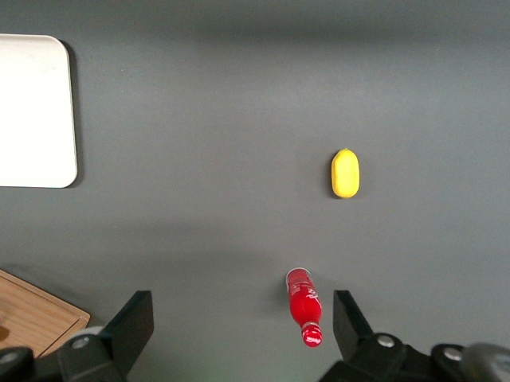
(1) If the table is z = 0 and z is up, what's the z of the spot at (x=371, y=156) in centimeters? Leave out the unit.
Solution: 0.0
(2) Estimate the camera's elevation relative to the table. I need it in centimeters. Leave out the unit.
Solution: 57.3
